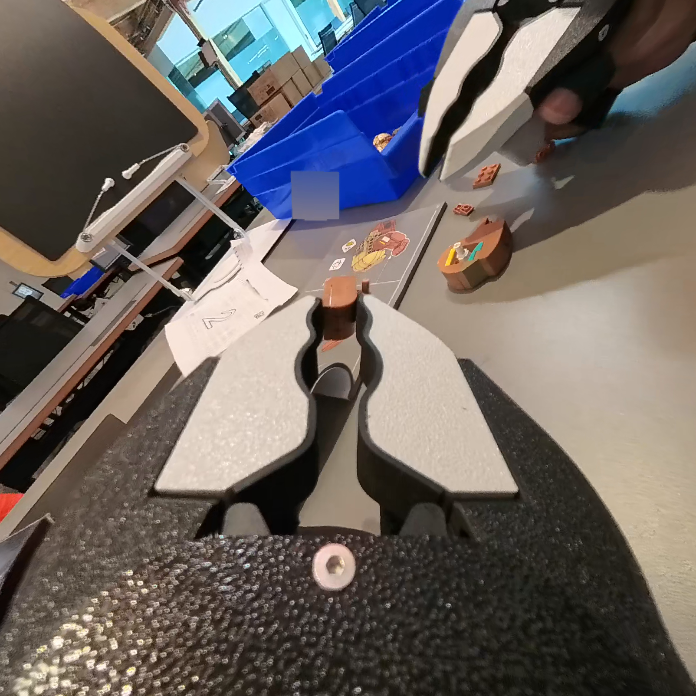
- The spot at pixel 624,484 is further than the spot at pixel 452,445 by how much (centimeters)? A rough figure will do.
- Approximately 5 centimetres
- Judging from the image, how far is the spot at pixel 452,445 from the spot at pixel 624,484 (centimeters)? A rough figure will do.
- Approximately 9 centimetres
- The spot at pixel 64,325 — depth (centimeters)? A rough figure will do.
- Approximately 217 centimetres
- How much more remote from the camera is the spot at pixel 597,293 than the spot at pixel 247,476 (centimeters)? A rough figure will do.
- Approximately 11 centimetres
